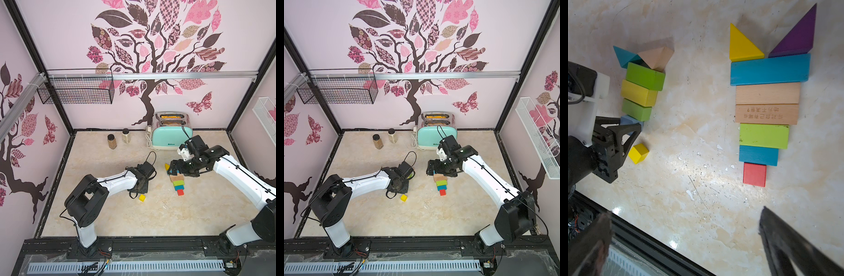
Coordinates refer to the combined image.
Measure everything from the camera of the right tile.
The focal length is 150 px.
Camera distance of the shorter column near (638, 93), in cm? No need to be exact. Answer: I'd say 27 centimetres.
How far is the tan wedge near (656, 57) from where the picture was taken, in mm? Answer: About 251 millimetres.
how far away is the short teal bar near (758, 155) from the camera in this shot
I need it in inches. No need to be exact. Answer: I'd estimate 9 inches.
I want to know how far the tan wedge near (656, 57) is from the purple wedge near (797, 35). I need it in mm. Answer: About 190 millimetres.
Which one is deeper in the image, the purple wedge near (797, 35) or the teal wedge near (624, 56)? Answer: The farther one is the teal wedge.
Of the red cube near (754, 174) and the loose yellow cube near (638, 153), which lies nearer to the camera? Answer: The red cube is closest.
